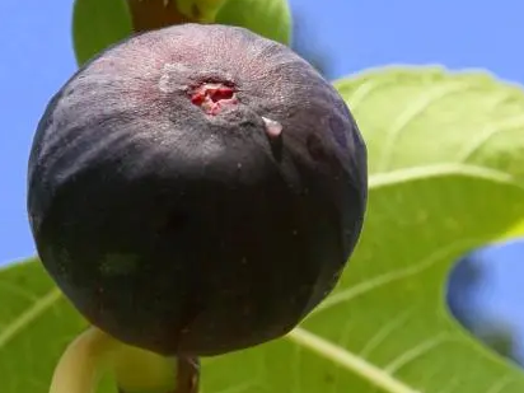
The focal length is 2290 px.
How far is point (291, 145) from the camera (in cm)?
29.8
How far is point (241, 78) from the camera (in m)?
0.30
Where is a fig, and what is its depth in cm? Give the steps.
Position in the image: (196, 188)
Edges: (31, 224), (366, 153)
Size in the image = √((366 - 31)² + (224 - 153)²) = 342 px
Physical size ≈ 4.5 cm
Distance from the camera = focal length × physical size / size in the image = 2290 × 4.5 / 342 = 30.1 cm
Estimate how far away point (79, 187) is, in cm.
29.9
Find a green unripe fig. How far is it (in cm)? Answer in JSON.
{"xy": [237, 9], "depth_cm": 38.7}
